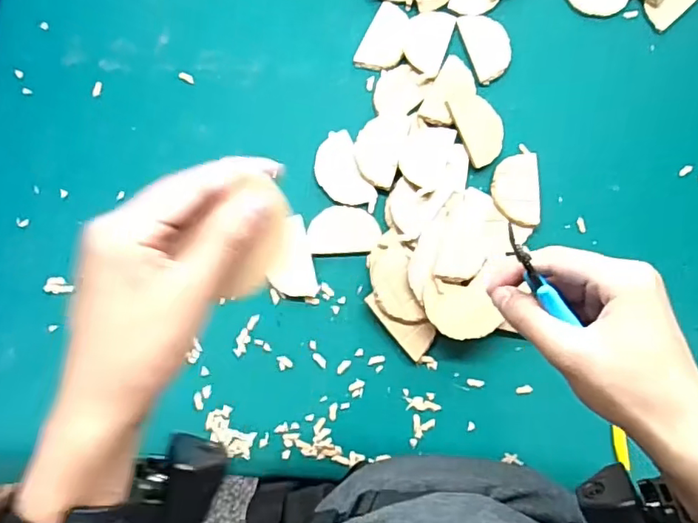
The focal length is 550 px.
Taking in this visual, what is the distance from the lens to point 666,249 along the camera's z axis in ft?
1.623

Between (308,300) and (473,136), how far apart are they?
0.212 metres

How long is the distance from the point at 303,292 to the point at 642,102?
0.373 m

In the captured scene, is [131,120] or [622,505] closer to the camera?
[622,505]

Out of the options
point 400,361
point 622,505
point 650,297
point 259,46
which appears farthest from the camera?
point 259,46

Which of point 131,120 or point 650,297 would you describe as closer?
point 650,297

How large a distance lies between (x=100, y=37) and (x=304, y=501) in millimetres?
458

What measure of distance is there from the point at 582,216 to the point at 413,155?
0.169 meters

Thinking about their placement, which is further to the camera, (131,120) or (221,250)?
(131,120)

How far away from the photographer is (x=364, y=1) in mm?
524

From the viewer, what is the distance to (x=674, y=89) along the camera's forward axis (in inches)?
20.13

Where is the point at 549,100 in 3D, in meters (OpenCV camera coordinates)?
(0.195, -0.157, 0.515)

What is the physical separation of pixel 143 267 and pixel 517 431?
0.348 meters

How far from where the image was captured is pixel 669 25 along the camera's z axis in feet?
1.684

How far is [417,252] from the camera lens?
0.465 m

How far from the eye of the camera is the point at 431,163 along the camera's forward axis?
0.486 metres

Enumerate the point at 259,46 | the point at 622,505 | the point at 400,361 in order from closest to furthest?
the point at 622,505, the point at 400,361, the point at 259,46

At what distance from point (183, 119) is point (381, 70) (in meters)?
0.191

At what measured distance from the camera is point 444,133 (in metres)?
0.497

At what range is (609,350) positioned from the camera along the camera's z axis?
242 mm

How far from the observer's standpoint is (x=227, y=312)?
1.602ft

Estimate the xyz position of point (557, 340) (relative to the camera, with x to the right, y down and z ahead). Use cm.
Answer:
(9.7, 3.7, 24.9)

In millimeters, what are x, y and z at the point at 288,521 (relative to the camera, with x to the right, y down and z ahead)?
(-42, 185, 397)
